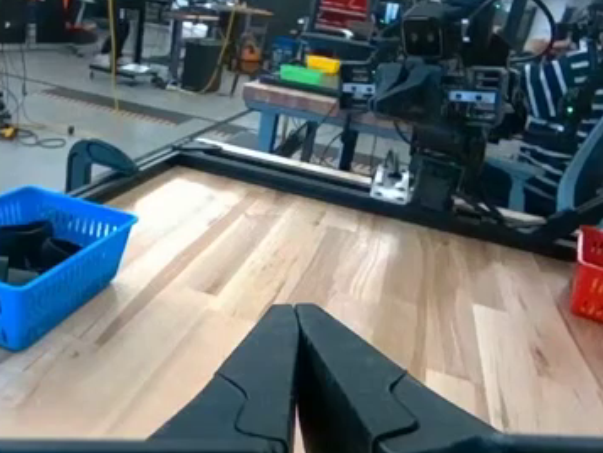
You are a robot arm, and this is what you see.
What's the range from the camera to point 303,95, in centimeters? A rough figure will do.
about 180 cm

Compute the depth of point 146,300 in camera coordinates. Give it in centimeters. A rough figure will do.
about 43 cm

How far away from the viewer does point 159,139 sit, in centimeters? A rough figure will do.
about 426 cm

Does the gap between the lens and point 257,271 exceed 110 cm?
no

